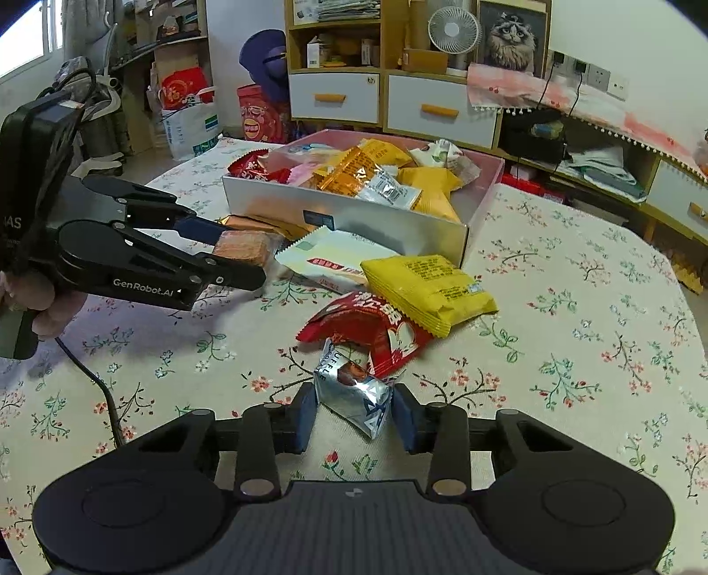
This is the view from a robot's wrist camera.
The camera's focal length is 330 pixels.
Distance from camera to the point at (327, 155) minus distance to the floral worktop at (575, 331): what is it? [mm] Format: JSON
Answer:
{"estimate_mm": 156}
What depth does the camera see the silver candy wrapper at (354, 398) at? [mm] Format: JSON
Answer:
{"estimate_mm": 135}
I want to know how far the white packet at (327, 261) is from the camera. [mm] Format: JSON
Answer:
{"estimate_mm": 236}
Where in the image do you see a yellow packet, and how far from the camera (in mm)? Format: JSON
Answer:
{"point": [427, 289], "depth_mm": 171}
